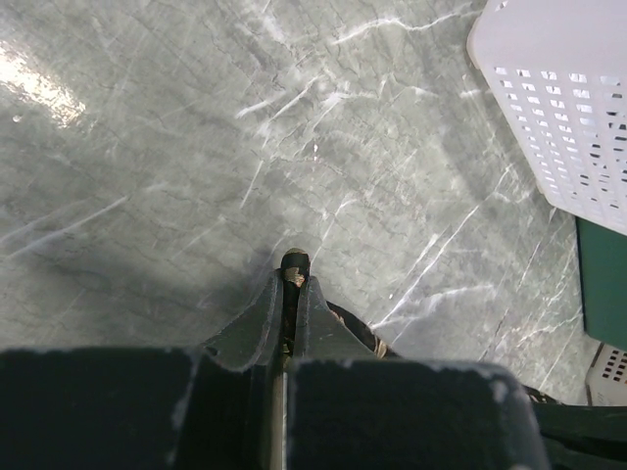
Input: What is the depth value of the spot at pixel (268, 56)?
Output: Estimated at 14.5 cm.
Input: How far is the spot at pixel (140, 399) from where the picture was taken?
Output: Estimated at 3.2 cm.
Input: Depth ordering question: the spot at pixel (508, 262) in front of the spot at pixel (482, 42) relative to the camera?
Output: no
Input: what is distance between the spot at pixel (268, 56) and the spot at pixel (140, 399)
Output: Around 14.0 cm, point to point.
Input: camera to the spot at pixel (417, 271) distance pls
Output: The camera is 23.5 cm from the spot at pixel (417, 271).
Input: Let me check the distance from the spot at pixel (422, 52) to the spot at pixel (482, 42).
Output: Best guess: 3.2 cm.
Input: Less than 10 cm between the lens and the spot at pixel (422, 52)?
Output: no
